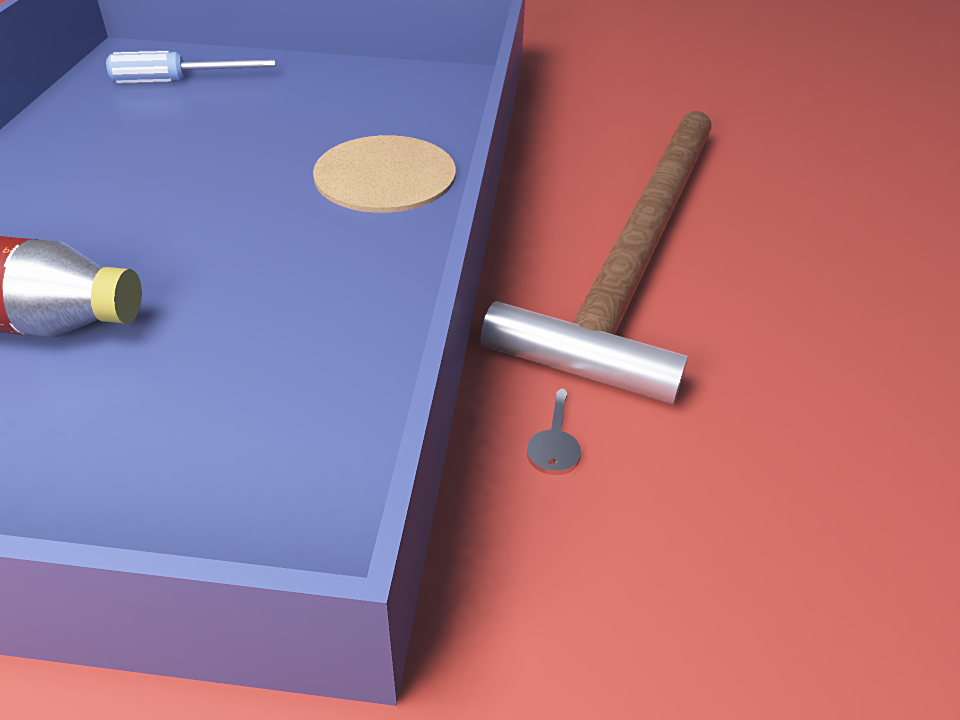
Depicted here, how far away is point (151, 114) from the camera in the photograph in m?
0.661

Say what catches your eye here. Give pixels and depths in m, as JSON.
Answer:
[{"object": "coaster", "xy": [384, 173], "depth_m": 0.595}, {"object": "hammer", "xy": [612, 293], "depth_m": 0.468}]

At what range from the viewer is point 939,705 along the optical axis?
1.055 feet

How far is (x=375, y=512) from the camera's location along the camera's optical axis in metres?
0.379

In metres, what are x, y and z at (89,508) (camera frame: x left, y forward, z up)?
(0.180, 0.376, -0.068)

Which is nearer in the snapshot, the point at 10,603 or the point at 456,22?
the point at 10,603

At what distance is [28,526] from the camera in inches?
14.50

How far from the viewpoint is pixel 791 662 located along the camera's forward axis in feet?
1.093

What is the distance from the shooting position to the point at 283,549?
1.191ft

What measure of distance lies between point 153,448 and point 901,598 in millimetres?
353

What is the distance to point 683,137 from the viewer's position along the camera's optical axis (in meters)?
0.608

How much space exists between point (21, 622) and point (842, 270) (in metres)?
0.493

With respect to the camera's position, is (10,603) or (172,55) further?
(172,55)

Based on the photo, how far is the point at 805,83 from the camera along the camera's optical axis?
29.26 inches

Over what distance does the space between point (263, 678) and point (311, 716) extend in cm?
2.3

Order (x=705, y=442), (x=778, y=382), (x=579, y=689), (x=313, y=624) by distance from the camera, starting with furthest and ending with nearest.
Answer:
(x=778, y=382)
(x=705, y=442)
(x=579, y=689)
(x=313, y=624)

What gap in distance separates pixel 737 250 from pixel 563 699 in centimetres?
33.7

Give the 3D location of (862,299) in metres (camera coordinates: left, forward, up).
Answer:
(-0.239, 0.511, 0.038)
